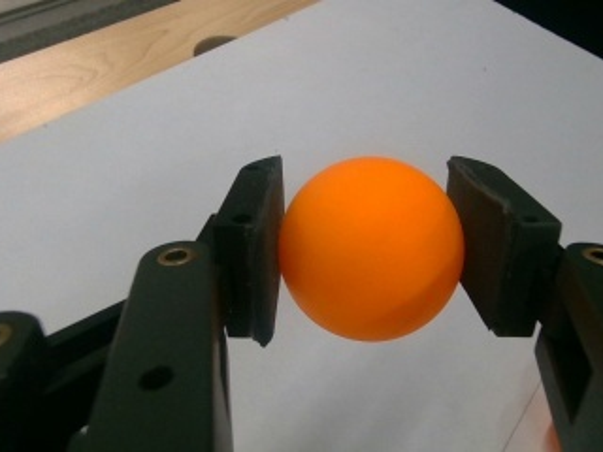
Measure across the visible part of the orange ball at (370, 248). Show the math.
Physical span ~ 4.2 cm
Edges: (279, 248), (462, 248)
Span in the image = 462 - 279 = 183 px
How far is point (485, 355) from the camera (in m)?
0.200
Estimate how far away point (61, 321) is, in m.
0.182
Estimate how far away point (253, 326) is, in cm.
8.7
